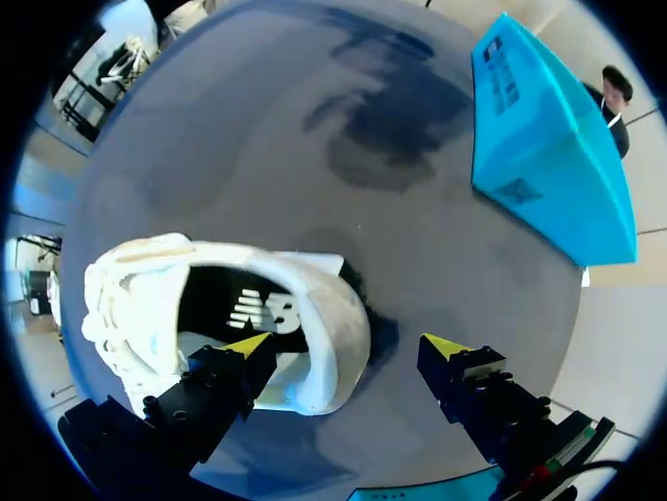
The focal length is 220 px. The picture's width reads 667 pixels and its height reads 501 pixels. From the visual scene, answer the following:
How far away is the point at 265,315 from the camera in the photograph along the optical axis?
0.13m

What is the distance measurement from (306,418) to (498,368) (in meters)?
0.18

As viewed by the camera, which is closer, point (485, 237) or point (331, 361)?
point (331, 361)

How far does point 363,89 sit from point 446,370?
271 mm

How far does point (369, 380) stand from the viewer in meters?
0.18

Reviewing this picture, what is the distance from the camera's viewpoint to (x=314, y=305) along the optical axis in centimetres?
8.2

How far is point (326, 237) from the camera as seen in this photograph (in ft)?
0.60

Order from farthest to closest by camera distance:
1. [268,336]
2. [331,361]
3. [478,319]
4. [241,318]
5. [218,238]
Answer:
1. [478,319]
2. [218,238]
3. [241,318]
4. [268,336]
5. [331,361]

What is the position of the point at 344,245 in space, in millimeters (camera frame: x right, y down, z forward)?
(-3, -9, 184)

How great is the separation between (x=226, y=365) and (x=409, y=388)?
0.18 m

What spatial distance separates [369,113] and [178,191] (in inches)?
8.50

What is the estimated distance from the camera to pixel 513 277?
20.4cm

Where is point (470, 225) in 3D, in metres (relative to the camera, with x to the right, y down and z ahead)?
(0.126, -0.032, 0.200)

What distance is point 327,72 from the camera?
19.7 cm

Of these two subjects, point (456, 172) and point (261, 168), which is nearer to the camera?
point (261, 168)

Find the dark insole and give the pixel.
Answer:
(246,308)

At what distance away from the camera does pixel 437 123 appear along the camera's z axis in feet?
0.68

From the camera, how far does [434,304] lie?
190 millimetres
